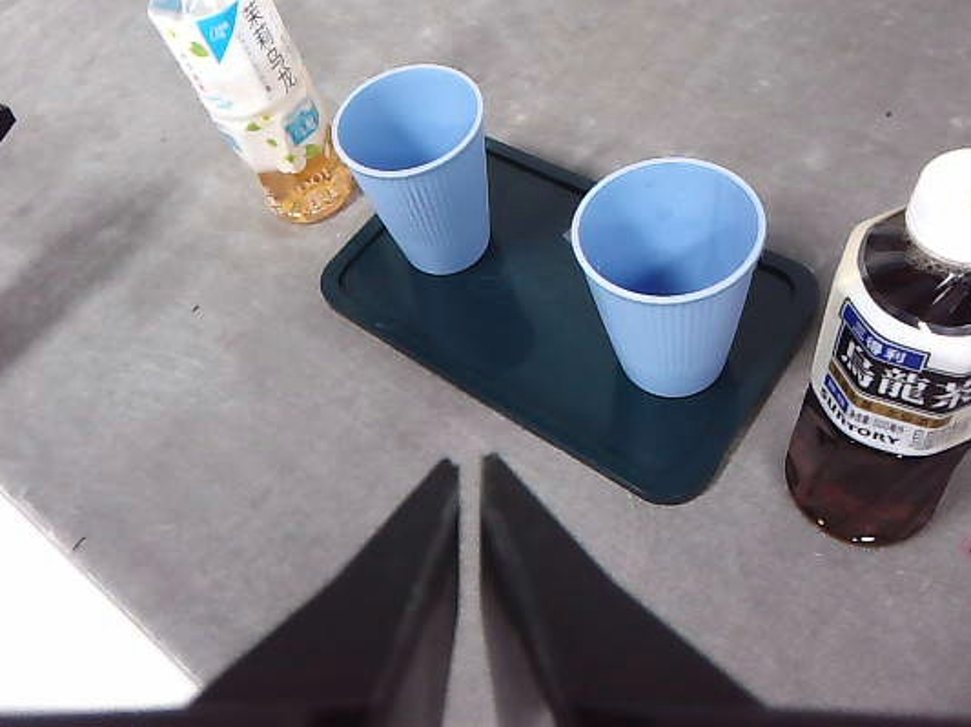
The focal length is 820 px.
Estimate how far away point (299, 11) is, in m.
0.71
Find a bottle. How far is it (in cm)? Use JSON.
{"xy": [210, 8], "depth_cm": 42.1}
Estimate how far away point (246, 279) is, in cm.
54.2
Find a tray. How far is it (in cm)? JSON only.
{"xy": [511, 327], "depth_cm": 47.7}
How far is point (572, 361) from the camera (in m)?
0.46
